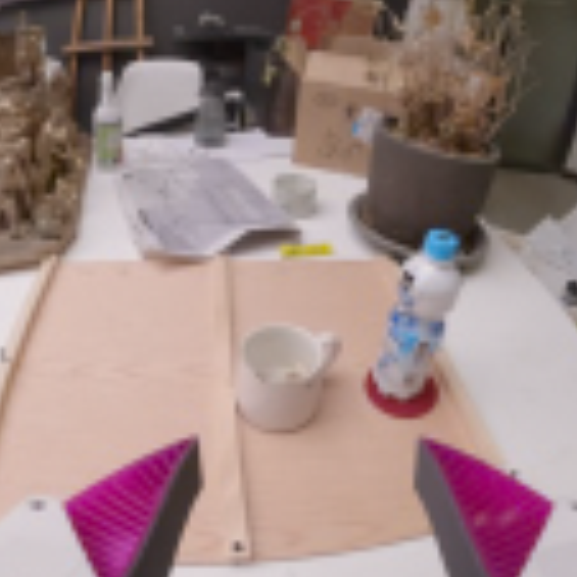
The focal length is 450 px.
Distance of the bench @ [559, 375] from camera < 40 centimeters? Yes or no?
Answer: no
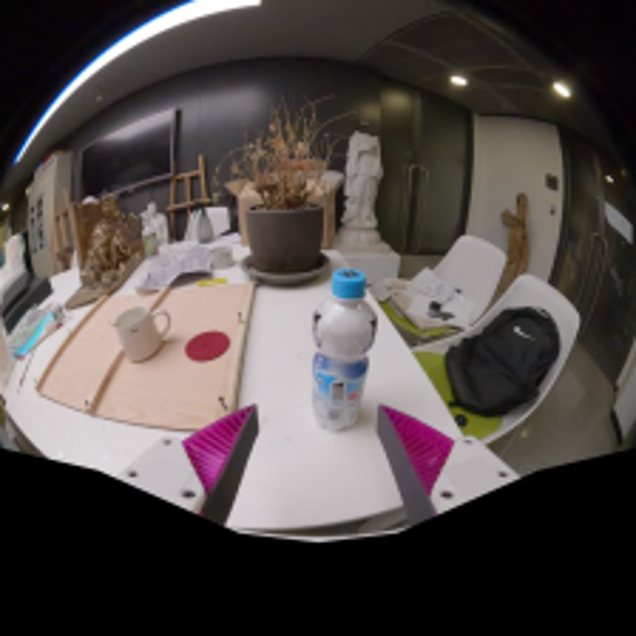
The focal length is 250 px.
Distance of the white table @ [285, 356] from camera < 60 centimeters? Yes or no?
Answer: yes
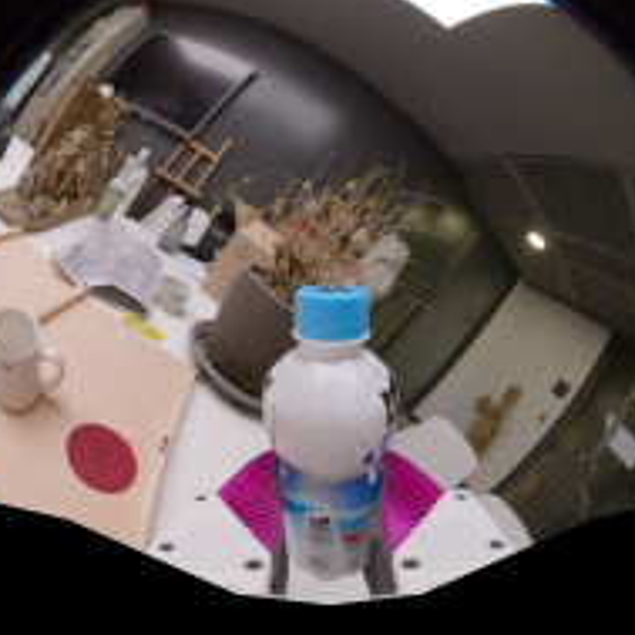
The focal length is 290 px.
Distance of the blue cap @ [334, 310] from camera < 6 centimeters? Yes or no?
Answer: no
